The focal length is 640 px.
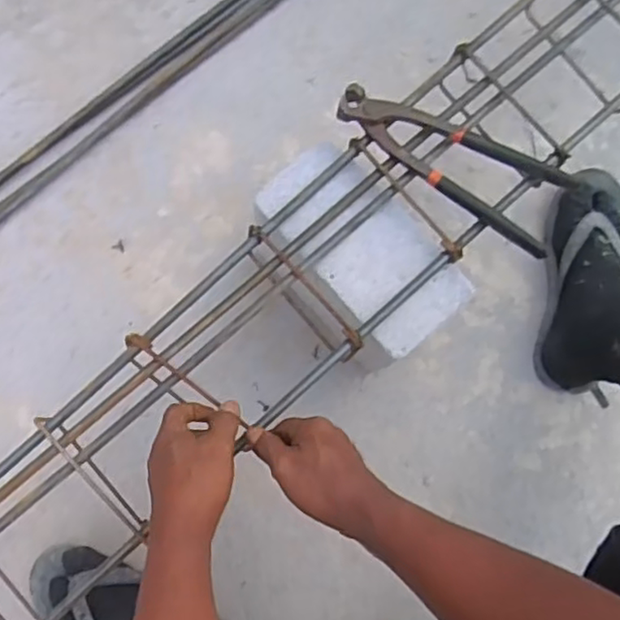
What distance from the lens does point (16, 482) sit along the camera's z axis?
1.695 feet

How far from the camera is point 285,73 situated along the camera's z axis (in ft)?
2.713

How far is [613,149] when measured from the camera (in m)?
0.870

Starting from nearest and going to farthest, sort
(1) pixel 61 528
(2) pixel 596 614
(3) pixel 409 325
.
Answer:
(2) pixel 596 614 < (3) pixel 409 325 < (1) pixel 61 528

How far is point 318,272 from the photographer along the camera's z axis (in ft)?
1.970

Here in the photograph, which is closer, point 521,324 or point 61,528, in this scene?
point 61,528

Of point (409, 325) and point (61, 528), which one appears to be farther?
point (61, 528)

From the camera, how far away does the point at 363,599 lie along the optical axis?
2.331 ft

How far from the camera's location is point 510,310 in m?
0.794

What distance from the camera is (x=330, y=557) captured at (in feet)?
2.372

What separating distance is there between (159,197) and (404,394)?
1.218 ft

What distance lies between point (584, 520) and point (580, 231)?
335 mm

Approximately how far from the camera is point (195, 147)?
0.788 metres

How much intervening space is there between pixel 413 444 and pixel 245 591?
0.263 meters

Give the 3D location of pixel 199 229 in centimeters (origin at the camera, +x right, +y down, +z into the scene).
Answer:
(-13.0, -9.1, 76.3)

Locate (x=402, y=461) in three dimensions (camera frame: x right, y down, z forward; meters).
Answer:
(0.110, 0.182, 0.751)

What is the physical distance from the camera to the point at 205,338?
0.564m

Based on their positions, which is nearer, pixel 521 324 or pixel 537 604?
pixel 537 604

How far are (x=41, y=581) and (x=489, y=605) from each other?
0.514 metres

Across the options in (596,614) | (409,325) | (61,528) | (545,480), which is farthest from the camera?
(545,480)

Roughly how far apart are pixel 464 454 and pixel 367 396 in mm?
133

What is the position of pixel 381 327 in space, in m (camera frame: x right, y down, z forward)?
(0.064, 0.018, 0.593)

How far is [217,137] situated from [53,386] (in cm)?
35.0
